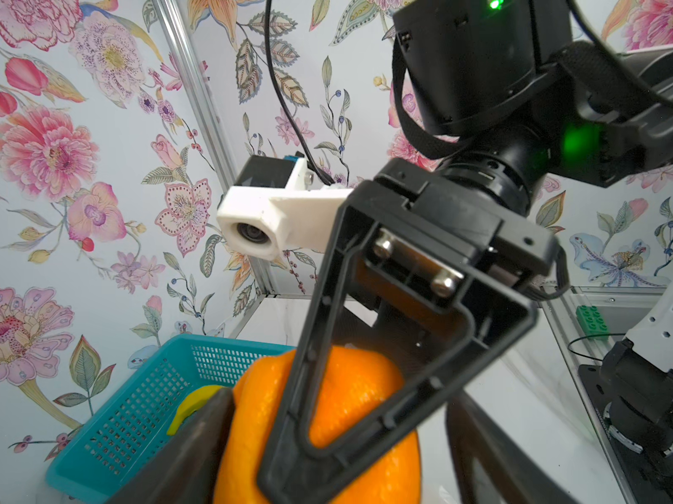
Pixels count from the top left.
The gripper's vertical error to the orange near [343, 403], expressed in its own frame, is one centimetre up.
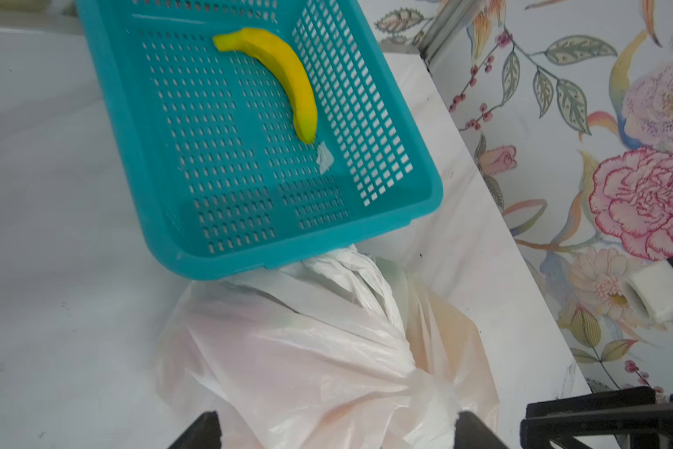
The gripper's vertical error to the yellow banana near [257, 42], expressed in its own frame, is fourteen centimetres up.
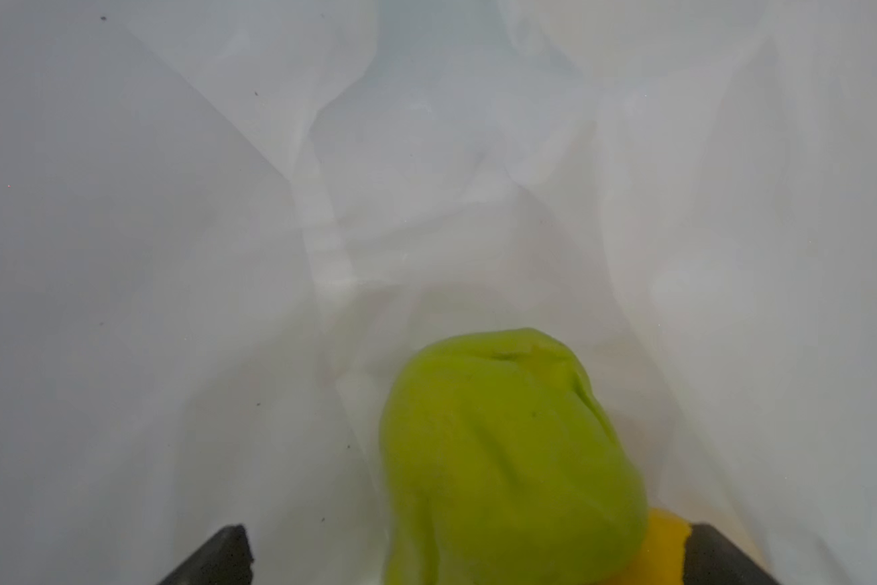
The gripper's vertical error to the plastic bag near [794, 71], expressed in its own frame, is eight centimetres up.
